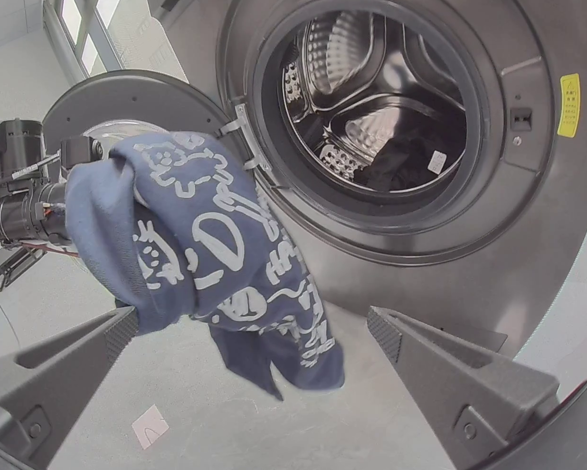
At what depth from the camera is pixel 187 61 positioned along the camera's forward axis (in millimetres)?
343

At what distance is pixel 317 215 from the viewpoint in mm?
454

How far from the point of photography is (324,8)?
0.190m

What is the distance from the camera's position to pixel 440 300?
15.68 inches

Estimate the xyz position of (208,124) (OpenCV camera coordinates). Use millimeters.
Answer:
(-133, -175, 350)

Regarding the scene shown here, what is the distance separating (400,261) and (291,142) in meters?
0.275

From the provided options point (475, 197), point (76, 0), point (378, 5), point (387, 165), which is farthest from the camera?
point (76, 0)

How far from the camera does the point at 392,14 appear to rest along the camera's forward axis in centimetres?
16.7

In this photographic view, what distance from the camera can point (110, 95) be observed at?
276mm

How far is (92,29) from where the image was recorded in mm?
1282

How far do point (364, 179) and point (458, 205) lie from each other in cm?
20.1

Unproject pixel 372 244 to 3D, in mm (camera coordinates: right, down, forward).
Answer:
(131, 18, 416)

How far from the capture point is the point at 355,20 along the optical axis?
39.4cm

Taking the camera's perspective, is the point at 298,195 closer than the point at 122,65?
Yes

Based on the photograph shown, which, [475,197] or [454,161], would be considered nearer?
[475,197]

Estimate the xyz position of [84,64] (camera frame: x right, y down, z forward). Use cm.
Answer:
(-265.6, -210.7, 193.0)

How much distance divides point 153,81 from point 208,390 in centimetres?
68.0

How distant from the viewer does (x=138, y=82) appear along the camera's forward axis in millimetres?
282

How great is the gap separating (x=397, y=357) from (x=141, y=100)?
16.80 inches

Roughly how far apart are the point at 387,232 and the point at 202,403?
55.9 cm

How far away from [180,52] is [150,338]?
0.828 m

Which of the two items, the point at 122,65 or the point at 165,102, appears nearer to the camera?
the point at 165,102

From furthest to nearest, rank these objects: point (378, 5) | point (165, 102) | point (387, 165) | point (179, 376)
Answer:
1. point (179, 376)
2. point (387, 165)
3. point (165, 102)
4. point (378, 5)
